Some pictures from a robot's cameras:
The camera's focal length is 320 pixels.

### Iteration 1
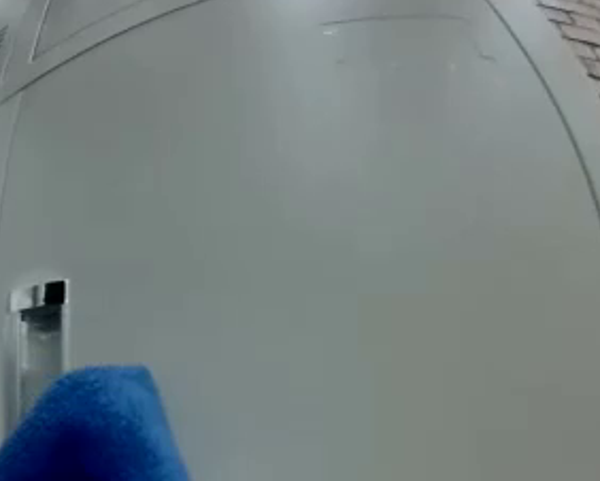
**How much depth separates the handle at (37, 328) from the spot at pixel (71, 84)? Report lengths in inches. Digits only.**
2.2

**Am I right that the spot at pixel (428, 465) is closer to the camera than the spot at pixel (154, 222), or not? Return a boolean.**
true


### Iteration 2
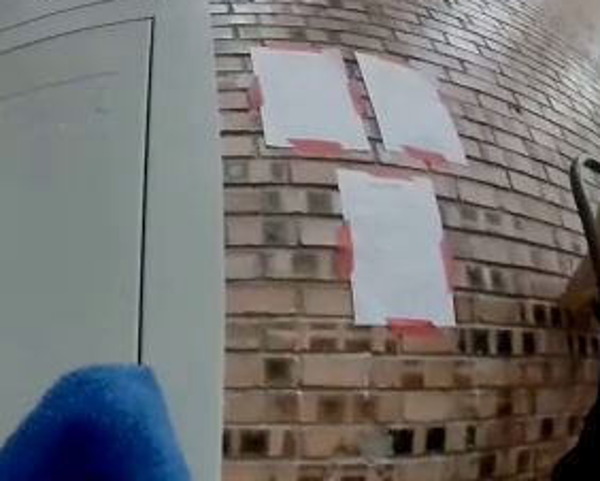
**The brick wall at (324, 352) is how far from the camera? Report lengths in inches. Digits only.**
21.7

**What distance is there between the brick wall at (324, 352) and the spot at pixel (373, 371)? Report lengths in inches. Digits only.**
3.8

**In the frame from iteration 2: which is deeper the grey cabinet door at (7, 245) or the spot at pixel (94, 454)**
grey cabinet door at (7, 245)

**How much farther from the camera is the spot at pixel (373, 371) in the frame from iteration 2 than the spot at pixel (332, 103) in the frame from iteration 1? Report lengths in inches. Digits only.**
16.8

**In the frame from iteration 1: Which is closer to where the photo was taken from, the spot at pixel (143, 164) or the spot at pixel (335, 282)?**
spot at pixel (335, 282)

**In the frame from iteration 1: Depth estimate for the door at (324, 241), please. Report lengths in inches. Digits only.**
4.5

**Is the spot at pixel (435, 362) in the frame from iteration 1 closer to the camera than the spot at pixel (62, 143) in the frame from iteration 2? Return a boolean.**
true

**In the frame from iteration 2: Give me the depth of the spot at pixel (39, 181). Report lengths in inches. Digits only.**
4.6

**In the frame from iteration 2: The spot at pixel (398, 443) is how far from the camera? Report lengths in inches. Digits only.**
20.8

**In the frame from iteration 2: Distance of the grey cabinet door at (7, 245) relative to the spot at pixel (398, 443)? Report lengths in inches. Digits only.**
25.0

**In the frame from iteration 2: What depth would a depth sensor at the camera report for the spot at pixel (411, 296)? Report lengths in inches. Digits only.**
25.0

